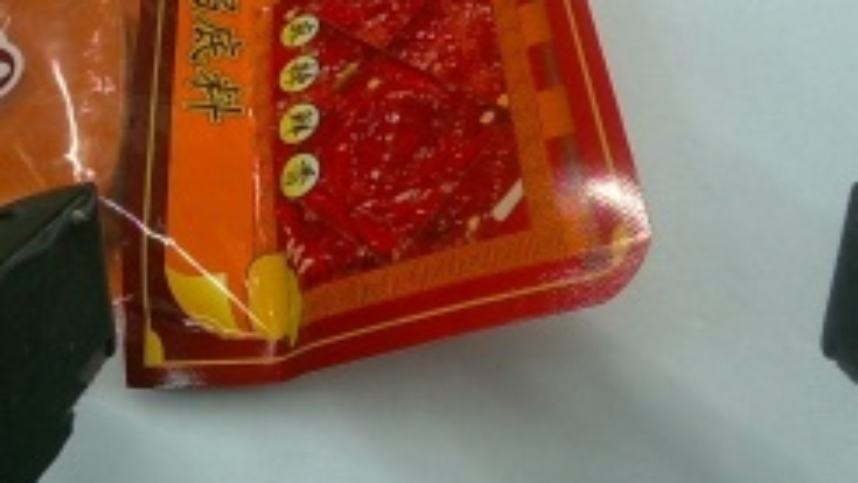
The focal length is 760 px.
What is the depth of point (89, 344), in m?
0.08
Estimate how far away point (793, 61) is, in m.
0.17
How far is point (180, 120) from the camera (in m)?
0.14
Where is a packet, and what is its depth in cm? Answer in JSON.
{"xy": [383, 201], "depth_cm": 12.6}
